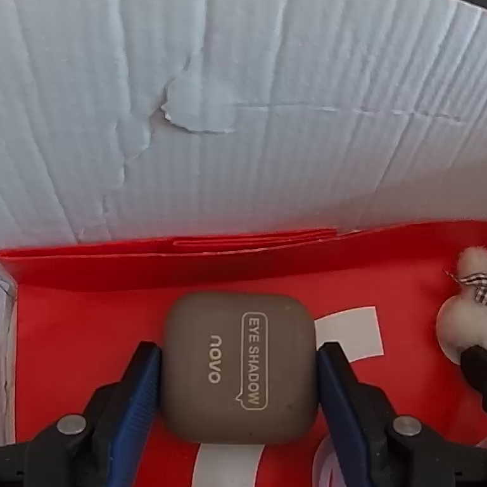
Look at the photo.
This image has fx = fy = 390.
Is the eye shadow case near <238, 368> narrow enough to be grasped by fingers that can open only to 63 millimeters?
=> yes
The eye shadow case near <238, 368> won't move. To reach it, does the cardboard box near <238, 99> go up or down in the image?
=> down
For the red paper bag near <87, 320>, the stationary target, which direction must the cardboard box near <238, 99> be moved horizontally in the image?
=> left
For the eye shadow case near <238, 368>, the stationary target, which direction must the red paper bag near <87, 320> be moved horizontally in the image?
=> right
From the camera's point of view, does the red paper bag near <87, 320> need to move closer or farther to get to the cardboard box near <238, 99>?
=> closer
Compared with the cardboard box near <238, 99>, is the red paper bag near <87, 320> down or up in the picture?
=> down
